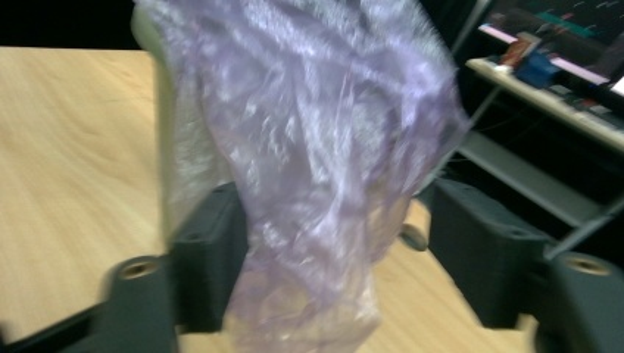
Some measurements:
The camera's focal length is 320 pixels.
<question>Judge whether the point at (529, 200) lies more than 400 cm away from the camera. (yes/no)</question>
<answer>no</answer>
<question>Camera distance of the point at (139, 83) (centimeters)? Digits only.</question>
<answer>48.3</answer>
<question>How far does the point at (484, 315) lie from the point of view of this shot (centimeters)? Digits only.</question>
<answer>7.3</answer>
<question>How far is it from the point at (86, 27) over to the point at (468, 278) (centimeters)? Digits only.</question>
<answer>144.5</answer>
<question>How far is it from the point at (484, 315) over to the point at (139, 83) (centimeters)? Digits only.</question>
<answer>53.8</answer>
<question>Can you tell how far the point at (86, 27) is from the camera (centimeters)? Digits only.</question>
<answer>112.1</answer>
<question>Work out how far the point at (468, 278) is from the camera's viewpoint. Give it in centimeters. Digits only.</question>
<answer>7.8</answer>
